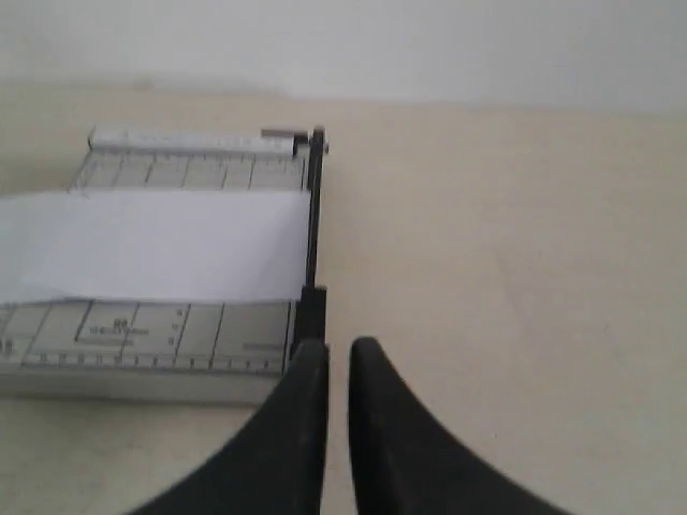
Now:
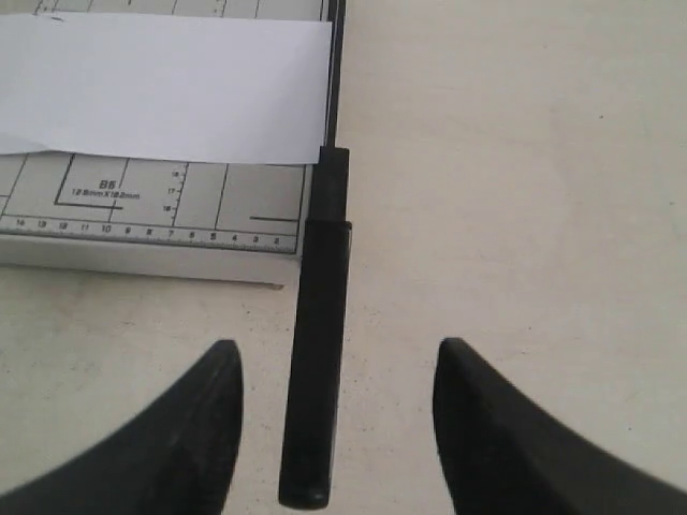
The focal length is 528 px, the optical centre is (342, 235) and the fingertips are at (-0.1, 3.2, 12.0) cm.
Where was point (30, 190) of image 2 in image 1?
[54, 331]
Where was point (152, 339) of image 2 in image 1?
[152, 460]
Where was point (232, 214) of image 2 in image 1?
[227, 343]
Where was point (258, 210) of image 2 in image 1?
[249, 340]
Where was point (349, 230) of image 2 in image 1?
[328, 350]
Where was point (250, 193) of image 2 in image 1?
[243, 326]
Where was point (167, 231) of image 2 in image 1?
[171, 360]
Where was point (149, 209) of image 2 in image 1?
[156, 343]
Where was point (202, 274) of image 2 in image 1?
[199, 398]
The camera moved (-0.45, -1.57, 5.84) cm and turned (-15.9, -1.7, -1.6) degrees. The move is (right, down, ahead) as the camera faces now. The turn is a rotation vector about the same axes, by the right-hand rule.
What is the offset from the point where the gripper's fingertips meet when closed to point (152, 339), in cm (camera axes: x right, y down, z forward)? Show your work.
Same point in image 1: (152, 460)
Lens distortion: small
Corrected for the turn = (152, 460) rotated by (15.9, 1.7, 1.6) degrees = (179, 296)
Shift in y = 296 - 339 = -43 px
Pixels from centre = 296 - 235 = 61 px
Depth = (focal length * move down - pixels from centre * move ahead) / shift = (528 * (-1.57) - 61 * 5.84) / (-43) = (-828.96 - 356.24) / (-43) = -1185.2 / (-43) = 27.6 cm
Right of the camera = (x - centre x) * depth / focal length = (152 - 342) * 27.6 / 528 = -9.9 cm
Down from the camera = (y - centre y) * depth / focal length = (339 - 235) * 27.6 / 528 = 5.4 cm
From the fingertips = (right, down, depth) - fingertips = (-9.9, 5.4, 27.6) - (-0.1, 3.2, 12.0) = (-9.8, 2.2, 15.6) cm
Would the fingertips close on that exact spot? no
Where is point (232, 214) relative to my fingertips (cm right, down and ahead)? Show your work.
Same point in image 1: (227, 343)
Lens distortion: small
Corrected for the turn = (227, 343) rotated by (15.9, 1.7, 1.6) degrees = (244, 192)
Shift in y = 192 - 214 = -22 px
Pixels from centre = 192 - 235 = -43 px
Depth = (focal length * move down - pixels from centre * move ahead) / shift = (528 * (-1.57) - (-43) * 5.84) / (-22) = (-828.96 - (-251.12)) / (-22) = -577.84 / (-22) = 26.3 cm
Right of the camera = (x - centre x) * depth / focal length = (232 - 342) * 26.3 / 528 = -5.5 cm
Down from the camera = (y - centre y) * depth / focal length = (214 - 235) * 26.3 / 528 = -1.0 cm
From the fingertips = (right, down, depth) - fingertips = (-5.5, -1.0, 26.3) - (-0.1, 3.2, 12.0) = (-5.4, -4.2, 14.3) cm
Would the fingertips close on that exact spot? no
